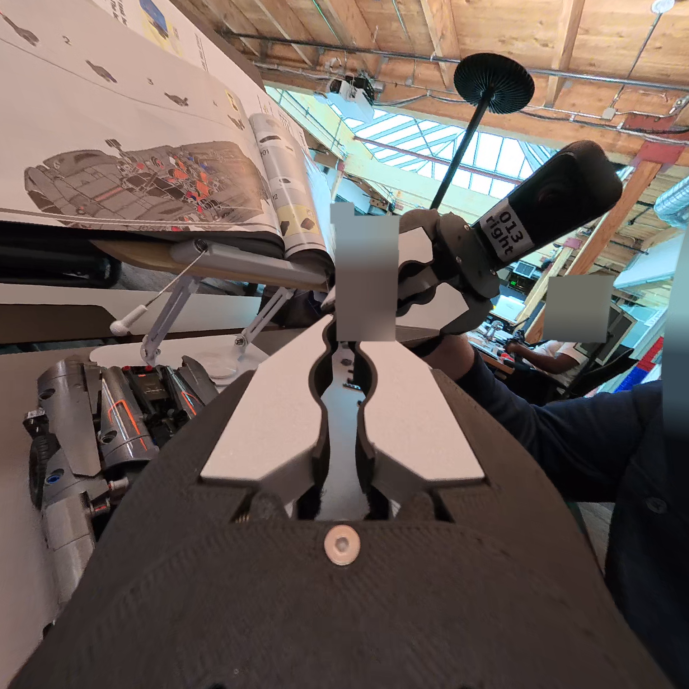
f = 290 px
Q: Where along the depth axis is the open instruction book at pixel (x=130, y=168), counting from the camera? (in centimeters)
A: 20.8 cm, roughly.
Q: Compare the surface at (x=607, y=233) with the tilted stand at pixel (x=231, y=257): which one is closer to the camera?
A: The tilted stand at pixel (x=231, y=257) is in front.
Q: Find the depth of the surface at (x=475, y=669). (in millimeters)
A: 37 mm.
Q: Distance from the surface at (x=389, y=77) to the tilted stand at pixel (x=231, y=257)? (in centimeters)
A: About 547.1 cm apart.
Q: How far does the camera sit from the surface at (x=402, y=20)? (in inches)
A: I'd estimate 133.3 in.
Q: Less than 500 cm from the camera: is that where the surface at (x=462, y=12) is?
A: Yes.
